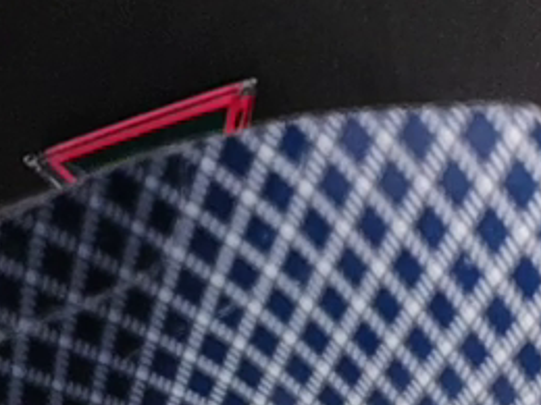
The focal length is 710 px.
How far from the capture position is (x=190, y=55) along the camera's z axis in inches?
7.04

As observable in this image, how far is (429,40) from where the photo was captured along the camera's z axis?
164mm

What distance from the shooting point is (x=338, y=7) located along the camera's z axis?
0.167m

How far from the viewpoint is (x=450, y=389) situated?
4.6cm

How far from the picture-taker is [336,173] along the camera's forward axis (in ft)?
0.153

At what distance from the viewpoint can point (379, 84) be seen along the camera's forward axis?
170 millimetres

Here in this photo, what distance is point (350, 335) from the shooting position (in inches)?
1.91

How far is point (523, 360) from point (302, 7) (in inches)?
5.49

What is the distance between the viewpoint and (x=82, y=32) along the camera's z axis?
0.184 metres

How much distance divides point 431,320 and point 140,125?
15.2 cm

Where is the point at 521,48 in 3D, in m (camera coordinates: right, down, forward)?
(0.059, -0.037, 0.159)

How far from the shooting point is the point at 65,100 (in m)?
0.191

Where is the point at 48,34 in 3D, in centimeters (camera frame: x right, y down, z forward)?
(-6.1, -4.7, 18.6)

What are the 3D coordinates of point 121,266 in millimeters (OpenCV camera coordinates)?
(-11, 5, 50)

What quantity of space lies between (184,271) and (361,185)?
1.4 centimetres

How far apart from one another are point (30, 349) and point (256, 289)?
0.67 inches

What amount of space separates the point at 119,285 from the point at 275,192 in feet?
0.043
